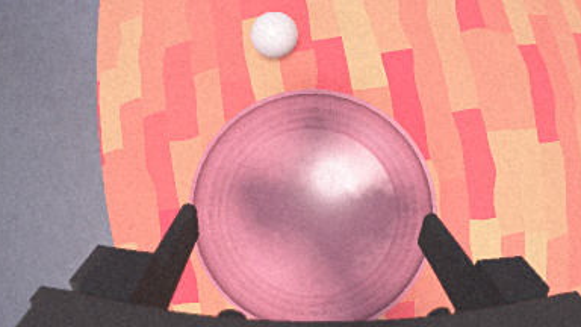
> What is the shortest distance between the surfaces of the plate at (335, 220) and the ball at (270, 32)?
0.027 m
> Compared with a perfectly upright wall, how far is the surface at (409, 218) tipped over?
62 degrees
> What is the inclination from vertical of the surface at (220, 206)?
64 degrees
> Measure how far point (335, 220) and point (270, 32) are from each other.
0.130 m
